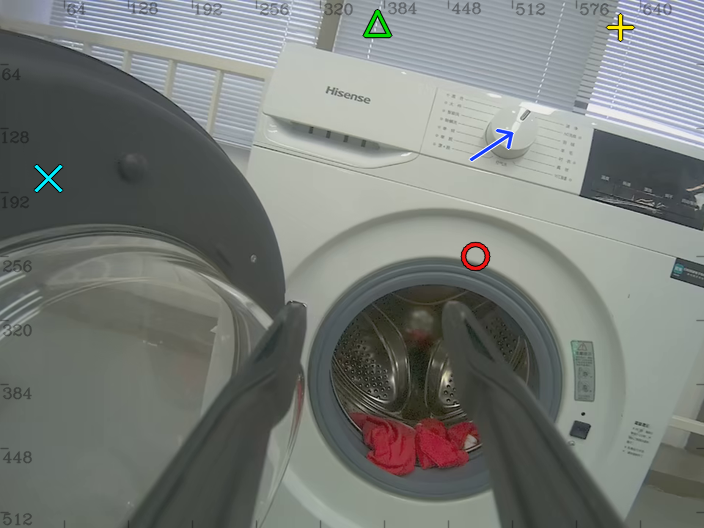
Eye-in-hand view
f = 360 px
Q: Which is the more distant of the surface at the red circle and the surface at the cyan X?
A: surface at the red circle
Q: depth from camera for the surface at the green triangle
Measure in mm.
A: 1266
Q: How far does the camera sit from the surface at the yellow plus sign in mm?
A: 1146
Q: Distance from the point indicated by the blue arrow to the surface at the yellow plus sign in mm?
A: 1225
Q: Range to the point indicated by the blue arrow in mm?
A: 398
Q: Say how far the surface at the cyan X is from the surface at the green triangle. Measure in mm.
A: 1367
